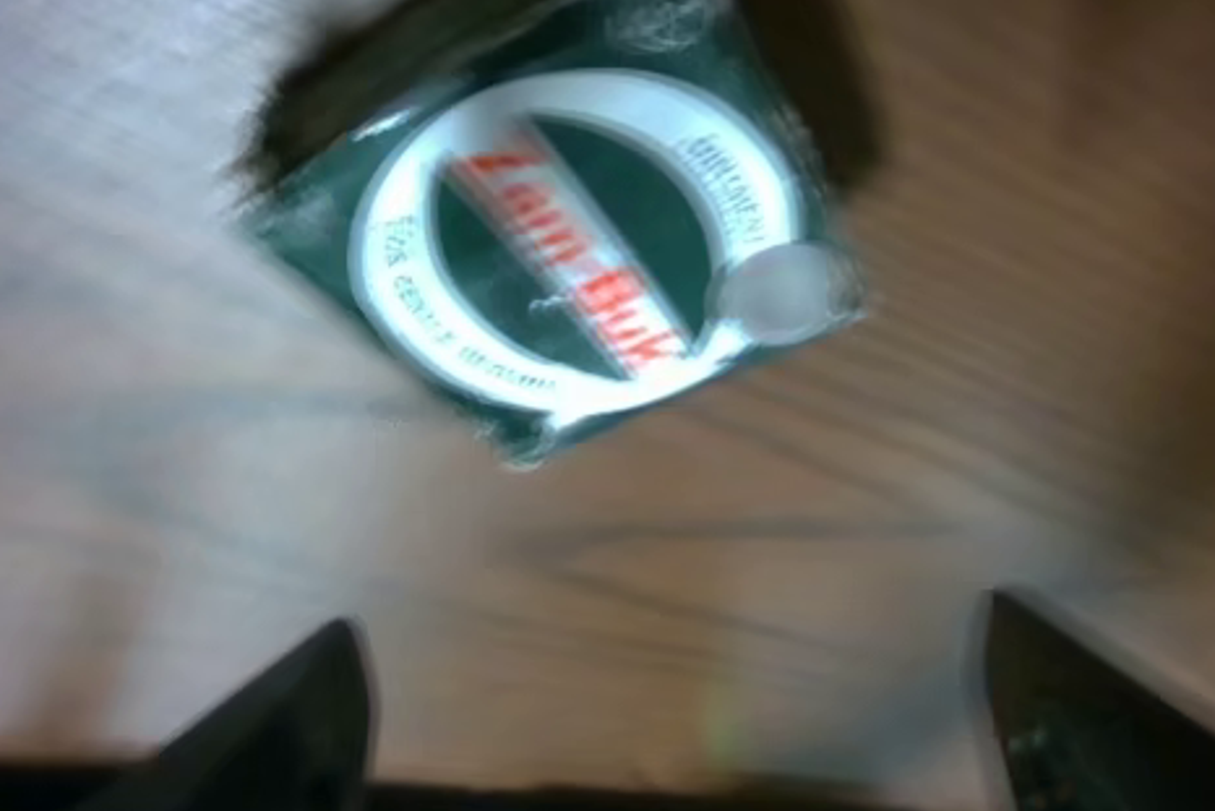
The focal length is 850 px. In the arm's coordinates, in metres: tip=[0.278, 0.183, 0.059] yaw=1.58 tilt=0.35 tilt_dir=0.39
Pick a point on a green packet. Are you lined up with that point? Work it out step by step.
Green packet: pixel (546, 202)
Going straight down, the gripper lands at: (614, 404)
Gap right in the picture ≈ -0.007 m
Gap up in the picture ≈ 0.036 m
Picture right, in the arm's axes = (cos(yaw), sin(yaw)) = (cos(1.58), sin(1.58)) = (-0.009, 1.000)
Picture up, in the arm's axes = (-sin(yaw), cos(yaw)) = (-1.000, -0.009)
Move = gap right × picture right + gap up × picture up = -0.007 × (-0.009, 1.000) + 0.036 × (-1.000, -0.009) = (-0.036, -0.007) m
New position = tip + move = (0.278, 0.183) + (-0.036, -0.007) = (0.242, 0.176) m
Distance to move = √((-0.036)² + (-0.007)²) = 0.037 m
Lined up (within 0.02 m)? 0.037 ≥ 0.02, so no
